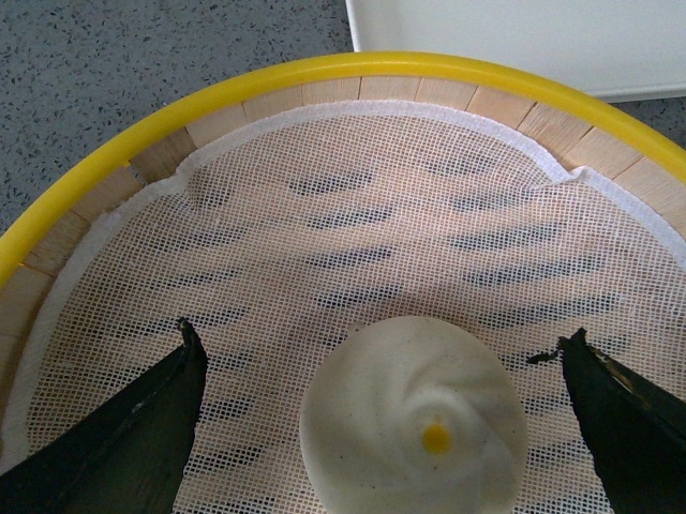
| distance camera to the spot at [531, 103] | 12 centimeters |
| distance camera to the spot at [620, 486] | 8 centimeters |
| distance camera to the spot at [658, 174] | 12 centimeters |
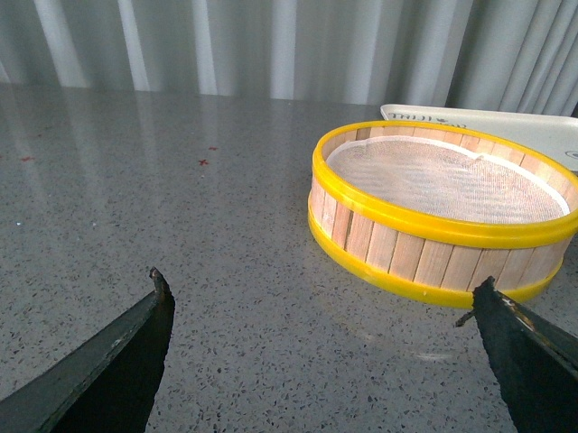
| distance camera to the spot at [122, 341] | 7 centimeters |
| distance camera to the spot at [531, 342] | 8 centimeters |
| distance camera to the spot at [200, 336] | 22 centimeters |
